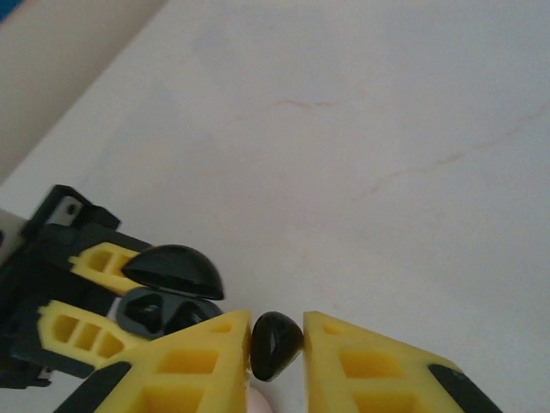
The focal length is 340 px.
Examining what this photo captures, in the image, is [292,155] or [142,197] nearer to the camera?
[292,155]

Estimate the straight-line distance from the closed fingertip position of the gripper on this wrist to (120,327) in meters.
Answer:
0.088

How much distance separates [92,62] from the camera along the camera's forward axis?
25.20 inches

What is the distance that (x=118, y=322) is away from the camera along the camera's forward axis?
0.145 m

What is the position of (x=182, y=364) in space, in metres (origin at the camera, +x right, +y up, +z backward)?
(-0.019, -0.034, -0.071)

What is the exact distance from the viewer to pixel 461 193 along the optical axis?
9.48 inches

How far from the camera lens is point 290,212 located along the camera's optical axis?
29.1 cm

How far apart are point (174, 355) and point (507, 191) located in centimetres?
24.5

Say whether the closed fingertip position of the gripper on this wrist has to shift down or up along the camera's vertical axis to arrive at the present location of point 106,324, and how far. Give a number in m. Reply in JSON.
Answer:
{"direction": "down", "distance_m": 0.020}

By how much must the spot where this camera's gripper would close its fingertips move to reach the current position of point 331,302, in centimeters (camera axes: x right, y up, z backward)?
(4.0, -3.5, -14.6)

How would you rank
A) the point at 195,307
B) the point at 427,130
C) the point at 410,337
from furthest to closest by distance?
the point at 427,130
the point at 410,337
the point at 195,307

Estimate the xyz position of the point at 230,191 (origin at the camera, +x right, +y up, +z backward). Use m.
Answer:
(-0.041, 0.013, -0.331)

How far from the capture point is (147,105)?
476 mm

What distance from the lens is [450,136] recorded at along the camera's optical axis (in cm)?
26.6

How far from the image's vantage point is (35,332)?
5.79 inches

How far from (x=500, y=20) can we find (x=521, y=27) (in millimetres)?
21

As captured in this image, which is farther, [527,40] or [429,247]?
[527,40]

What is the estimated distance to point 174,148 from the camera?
402mm

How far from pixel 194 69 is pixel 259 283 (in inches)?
13.37

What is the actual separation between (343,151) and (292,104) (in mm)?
91

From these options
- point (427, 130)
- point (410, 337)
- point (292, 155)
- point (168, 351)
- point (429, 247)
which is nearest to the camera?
point (168, 351)

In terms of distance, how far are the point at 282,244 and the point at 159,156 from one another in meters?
0.213

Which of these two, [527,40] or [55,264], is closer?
[55,264]

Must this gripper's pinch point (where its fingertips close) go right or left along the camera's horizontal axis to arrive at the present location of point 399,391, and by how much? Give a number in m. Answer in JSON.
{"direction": "right", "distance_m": 0.020}

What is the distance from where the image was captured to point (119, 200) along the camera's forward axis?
0.395 meters

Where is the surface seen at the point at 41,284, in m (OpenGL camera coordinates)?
(-0.115, -0.039, -0.166)
